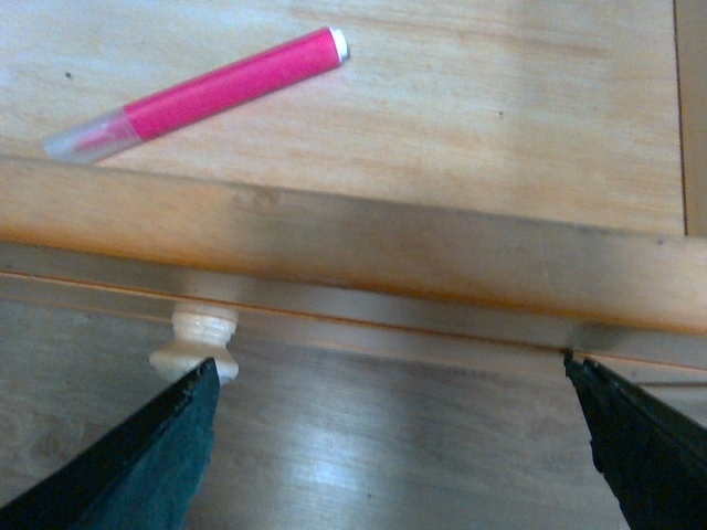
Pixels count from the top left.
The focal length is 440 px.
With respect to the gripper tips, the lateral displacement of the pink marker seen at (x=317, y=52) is 2.4 centimetres to the left.
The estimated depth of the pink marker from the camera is 18.4 centimetres.
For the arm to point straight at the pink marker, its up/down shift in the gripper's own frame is 5.7 centimetres up.
